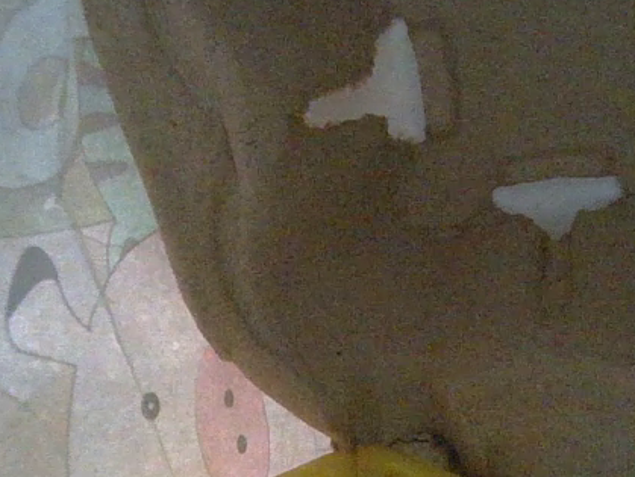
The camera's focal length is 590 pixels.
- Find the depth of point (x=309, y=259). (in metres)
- approximately 0.098 metres
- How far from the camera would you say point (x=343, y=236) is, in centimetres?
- approximately 9.8 centimetres
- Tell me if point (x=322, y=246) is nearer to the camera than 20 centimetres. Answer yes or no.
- yes
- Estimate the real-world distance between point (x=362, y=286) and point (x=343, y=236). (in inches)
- approximately 0.4 inches
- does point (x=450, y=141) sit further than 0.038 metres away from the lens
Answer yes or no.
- yes
